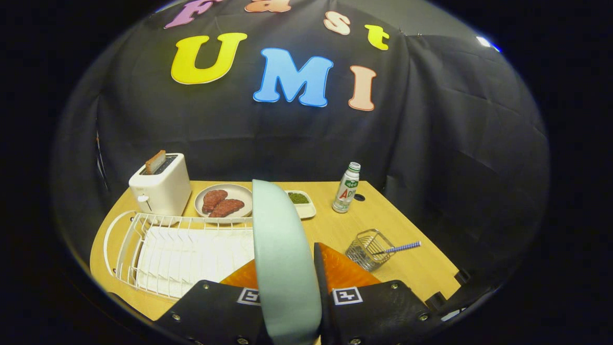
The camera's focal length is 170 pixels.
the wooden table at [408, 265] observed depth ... 0.336 m
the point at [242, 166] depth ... 0.742 m
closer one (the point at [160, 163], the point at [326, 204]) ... The point at [160, 163]
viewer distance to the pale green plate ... 0.074 m
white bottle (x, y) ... [346, 188]
